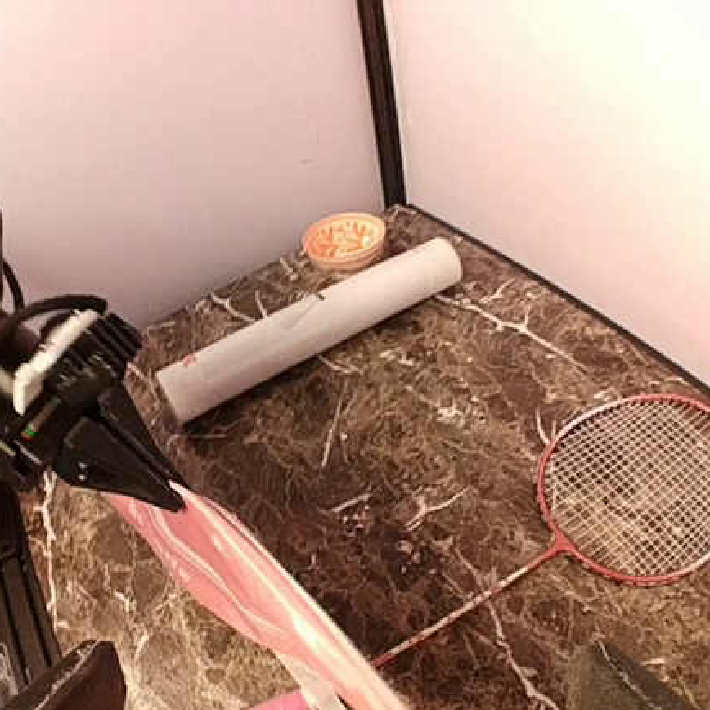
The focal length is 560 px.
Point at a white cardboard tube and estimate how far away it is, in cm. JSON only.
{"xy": [349, 306], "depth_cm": 64.4}
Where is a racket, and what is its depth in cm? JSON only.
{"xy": [643, 481], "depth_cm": 48.3}
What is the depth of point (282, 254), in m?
0.904
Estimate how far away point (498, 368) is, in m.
0.614
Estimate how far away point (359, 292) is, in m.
0.651
